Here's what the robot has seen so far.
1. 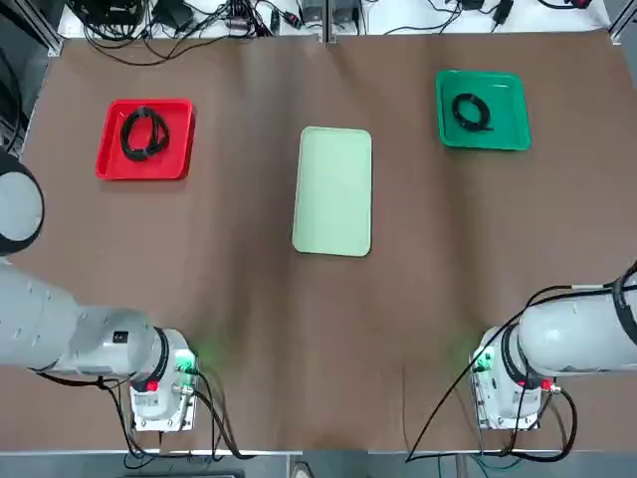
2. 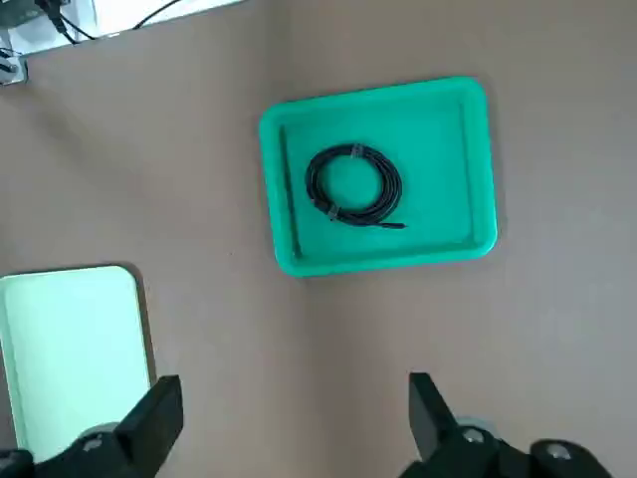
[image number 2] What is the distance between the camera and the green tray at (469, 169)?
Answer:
0.585 metres
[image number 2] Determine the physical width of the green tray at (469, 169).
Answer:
0.342 metres
